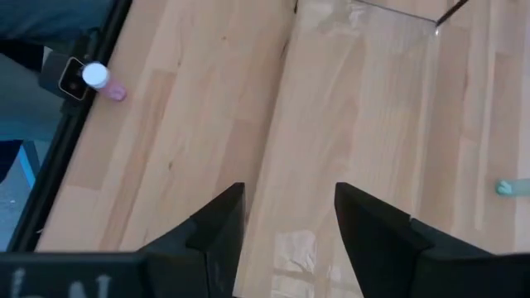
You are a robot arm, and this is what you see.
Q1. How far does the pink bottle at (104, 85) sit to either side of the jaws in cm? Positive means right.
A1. -19.8

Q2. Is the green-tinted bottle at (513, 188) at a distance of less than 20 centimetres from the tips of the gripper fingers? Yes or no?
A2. No.

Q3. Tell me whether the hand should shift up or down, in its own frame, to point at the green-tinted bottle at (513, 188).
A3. down

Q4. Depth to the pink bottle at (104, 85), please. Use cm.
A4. 31.2

